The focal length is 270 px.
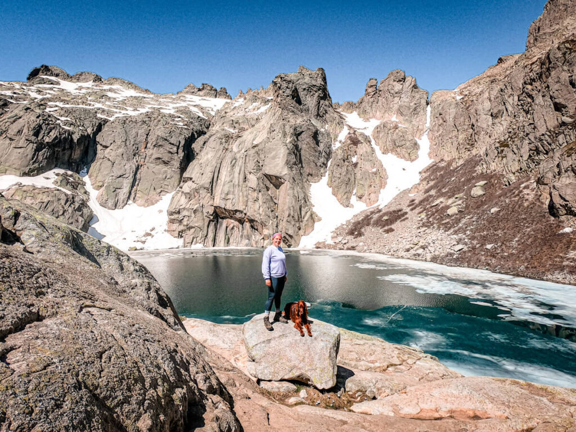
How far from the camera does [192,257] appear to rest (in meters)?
52.6

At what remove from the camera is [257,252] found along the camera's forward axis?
2304 inches

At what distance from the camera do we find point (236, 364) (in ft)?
26.8

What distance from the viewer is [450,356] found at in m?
12.2

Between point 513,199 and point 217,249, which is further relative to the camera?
point 217,249

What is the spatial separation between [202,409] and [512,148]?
55.8 m

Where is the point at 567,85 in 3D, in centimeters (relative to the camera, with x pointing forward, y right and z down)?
(3659, 3772, -1766)

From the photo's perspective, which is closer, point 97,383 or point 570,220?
point 97,383

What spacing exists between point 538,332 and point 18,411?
2020 cm

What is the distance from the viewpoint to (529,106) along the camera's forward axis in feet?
148

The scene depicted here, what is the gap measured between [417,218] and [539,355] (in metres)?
41.4

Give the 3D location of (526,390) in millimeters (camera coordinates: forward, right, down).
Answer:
(6059, 5339, 3893)

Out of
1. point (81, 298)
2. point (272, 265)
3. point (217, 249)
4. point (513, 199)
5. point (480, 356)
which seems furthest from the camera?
point (217, 249)

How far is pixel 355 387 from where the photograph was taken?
24.5 feet

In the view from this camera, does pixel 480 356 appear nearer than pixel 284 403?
No

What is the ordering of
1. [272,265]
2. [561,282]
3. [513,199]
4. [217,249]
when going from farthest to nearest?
[217,249] → [513,199] → [561,282] → [272,265]

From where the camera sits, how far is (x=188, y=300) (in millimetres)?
22547

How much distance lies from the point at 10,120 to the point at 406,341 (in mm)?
110435

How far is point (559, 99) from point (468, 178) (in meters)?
16.7

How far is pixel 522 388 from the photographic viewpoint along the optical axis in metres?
6.10

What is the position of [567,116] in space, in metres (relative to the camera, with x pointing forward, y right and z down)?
(35.94, 37.12, -13.17)

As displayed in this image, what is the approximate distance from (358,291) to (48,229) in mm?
21703

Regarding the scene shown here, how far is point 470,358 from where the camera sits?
39.5 feet
